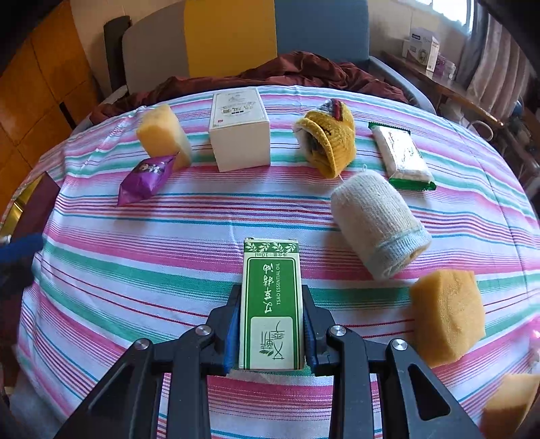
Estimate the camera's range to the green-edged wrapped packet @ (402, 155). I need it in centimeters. Maybe 17.4 centimeters.
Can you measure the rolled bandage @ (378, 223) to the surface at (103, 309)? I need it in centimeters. I get 21.1 centimeters.
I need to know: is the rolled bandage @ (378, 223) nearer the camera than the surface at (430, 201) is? yes
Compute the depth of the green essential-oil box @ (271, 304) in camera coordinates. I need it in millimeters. Maybe 95 millimeters.
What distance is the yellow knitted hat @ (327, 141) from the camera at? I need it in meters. The camera is 0.158 meters from the yellow knitted hat @ (327, 141).
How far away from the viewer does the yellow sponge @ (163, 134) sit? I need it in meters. 0.155 meters or so.
